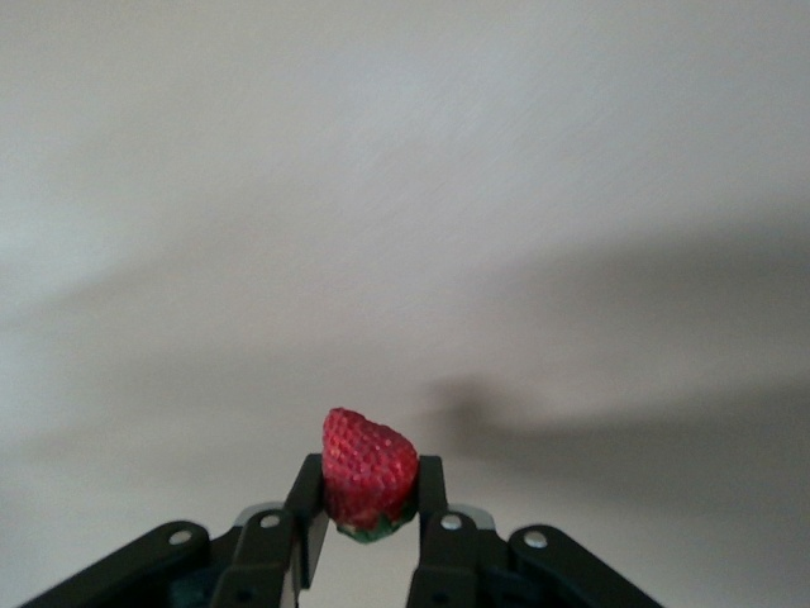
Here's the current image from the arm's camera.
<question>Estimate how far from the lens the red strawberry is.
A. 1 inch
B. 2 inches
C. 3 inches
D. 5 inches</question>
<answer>D.</answer>
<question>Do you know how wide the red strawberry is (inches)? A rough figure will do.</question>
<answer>1 inch</answer>
